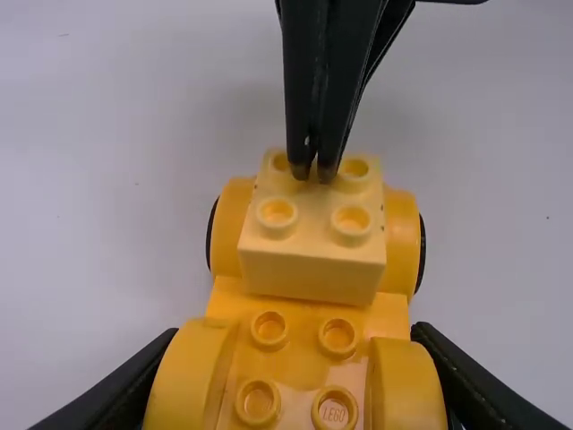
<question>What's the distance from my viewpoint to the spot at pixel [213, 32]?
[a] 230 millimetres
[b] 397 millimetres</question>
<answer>a</answer>
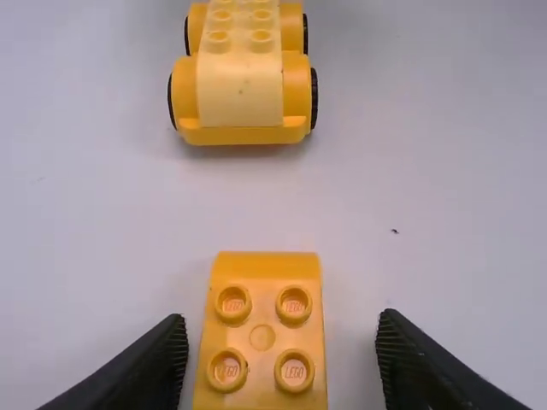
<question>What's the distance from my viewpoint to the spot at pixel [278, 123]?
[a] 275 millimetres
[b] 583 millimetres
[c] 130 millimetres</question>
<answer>c</answer>
